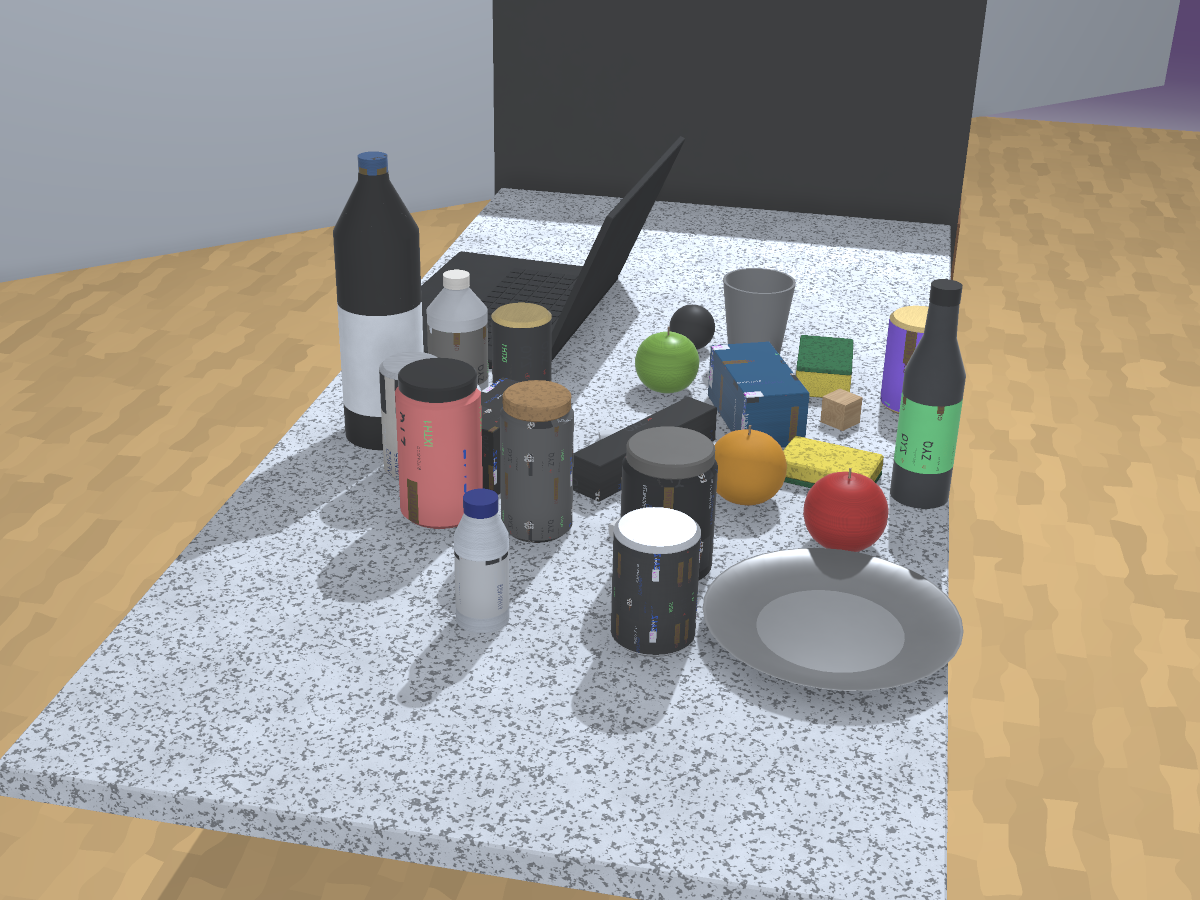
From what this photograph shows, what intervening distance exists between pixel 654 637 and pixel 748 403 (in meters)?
0.41

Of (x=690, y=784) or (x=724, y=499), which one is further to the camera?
(x=724, y=499)

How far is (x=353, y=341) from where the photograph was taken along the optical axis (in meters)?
1.59

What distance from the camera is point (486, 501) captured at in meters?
1.30

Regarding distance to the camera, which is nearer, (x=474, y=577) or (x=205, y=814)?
(x=205, y=814)

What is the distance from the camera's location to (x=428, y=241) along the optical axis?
14.497 feet

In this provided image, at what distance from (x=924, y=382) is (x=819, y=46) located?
0.94 m

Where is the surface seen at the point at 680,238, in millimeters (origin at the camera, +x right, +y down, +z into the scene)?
(120, -314, 2275)

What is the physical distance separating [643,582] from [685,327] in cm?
65.1

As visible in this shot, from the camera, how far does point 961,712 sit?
2468 millimetres

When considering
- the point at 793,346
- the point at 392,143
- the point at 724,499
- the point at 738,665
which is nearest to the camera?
the point at 738,665

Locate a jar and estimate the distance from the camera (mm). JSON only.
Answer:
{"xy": [438, 440], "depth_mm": 1448}

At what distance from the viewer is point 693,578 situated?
4.240ft

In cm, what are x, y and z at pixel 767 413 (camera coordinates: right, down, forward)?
(18.0, -3.9, 164.7)

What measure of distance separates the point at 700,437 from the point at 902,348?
0.41m

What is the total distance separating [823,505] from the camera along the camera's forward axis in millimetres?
1440

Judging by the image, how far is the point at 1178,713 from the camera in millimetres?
2477

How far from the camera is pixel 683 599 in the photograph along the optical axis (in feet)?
4.24

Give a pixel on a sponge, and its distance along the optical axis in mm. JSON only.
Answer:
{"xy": [824, 364], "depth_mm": 1780}
